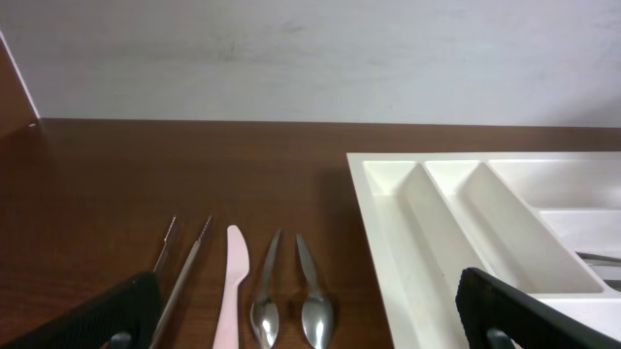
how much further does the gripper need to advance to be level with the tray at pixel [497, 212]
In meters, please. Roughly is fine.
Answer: 0.24m.
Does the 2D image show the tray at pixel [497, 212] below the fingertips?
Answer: No.
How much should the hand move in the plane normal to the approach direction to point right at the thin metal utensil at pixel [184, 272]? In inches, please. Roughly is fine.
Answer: 5in to the left, then 6in down.
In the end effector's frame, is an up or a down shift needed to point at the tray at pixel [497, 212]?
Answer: Down.
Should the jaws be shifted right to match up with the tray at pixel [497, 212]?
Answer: Yes.
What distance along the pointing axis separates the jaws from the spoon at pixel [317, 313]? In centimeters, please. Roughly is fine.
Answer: 11cm.
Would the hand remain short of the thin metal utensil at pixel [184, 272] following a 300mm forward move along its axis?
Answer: No.
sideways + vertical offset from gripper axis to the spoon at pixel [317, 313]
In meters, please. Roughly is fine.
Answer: 0.01m to the right, then 0.14m down.
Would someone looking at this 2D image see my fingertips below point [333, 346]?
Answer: No.
